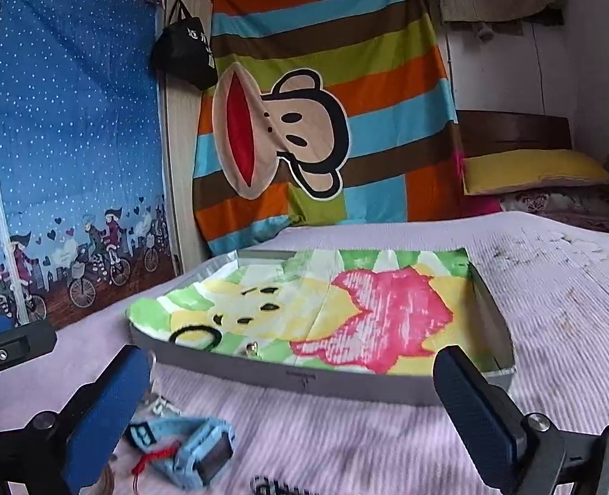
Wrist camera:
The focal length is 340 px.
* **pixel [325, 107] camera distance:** 158.9 cm
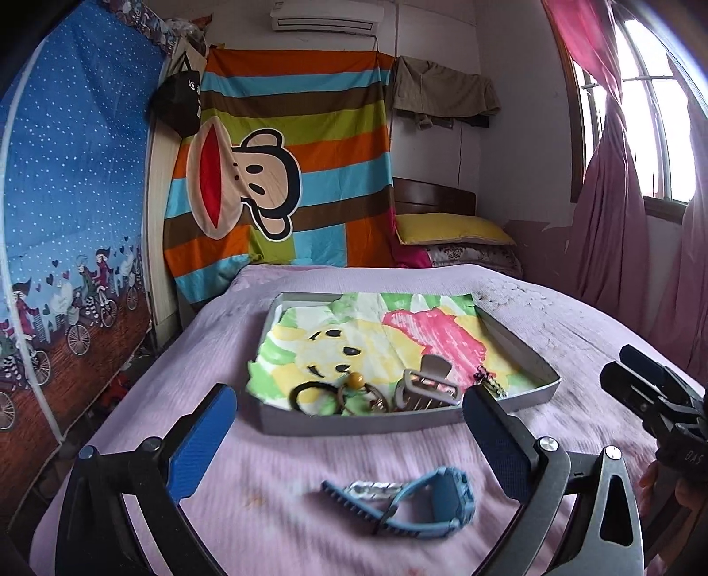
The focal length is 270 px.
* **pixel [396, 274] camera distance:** 60.1 cm
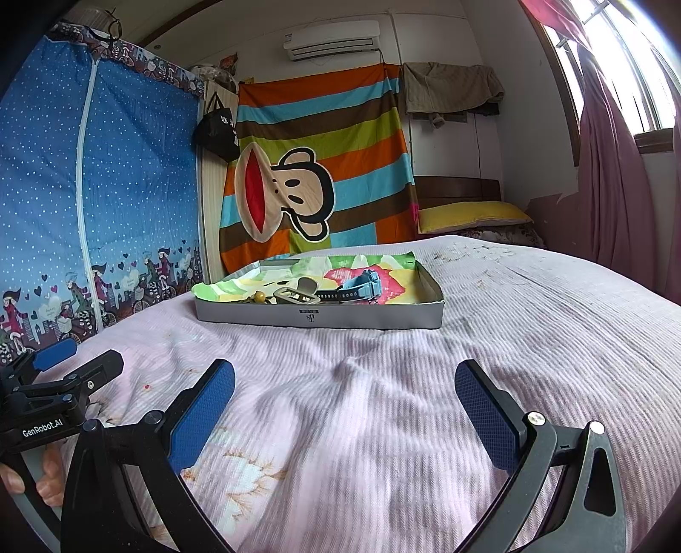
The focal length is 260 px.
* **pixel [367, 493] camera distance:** 11.3 cm
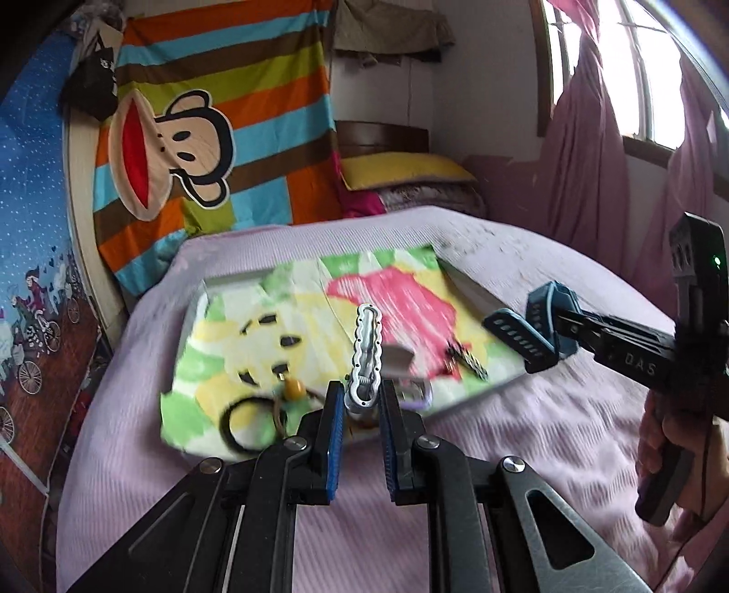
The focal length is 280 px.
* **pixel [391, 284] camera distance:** 37.6 cm
